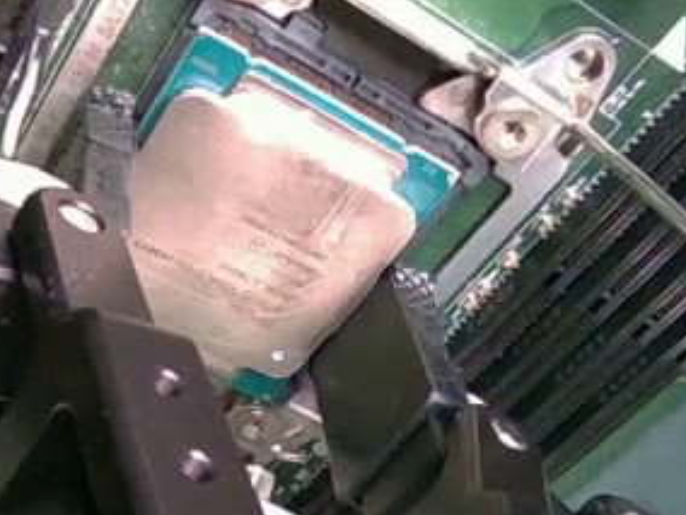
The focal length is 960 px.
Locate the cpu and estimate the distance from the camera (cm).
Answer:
[283, 199], 14.0 cm

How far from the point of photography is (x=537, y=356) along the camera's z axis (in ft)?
0.586

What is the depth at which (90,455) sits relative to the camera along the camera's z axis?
0.077 metres

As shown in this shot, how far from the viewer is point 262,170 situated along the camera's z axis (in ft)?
0.450

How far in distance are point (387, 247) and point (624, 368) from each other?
2.31 inches

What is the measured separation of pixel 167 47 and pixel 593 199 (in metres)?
0.073

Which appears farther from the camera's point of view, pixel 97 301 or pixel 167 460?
pixel 97 301

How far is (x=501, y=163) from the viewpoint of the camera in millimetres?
152

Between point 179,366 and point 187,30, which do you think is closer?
point 179,366

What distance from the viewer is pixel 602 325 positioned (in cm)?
17.6

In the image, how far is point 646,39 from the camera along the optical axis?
150 mm

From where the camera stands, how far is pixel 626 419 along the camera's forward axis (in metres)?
0.190

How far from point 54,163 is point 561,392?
0.329ft

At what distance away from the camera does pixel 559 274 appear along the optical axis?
167mm

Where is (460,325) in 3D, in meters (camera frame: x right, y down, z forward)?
(0.020, 0.012, 0.174)

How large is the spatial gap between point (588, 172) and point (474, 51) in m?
0.031

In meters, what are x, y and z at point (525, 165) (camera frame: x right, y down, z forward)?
(0.027, -0.014, 0.154)

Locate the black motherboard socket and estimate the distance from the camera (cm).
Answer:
[129, 126], 13.7 cm

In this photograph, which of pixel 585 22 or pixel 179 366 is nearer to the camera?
pixel 179 366
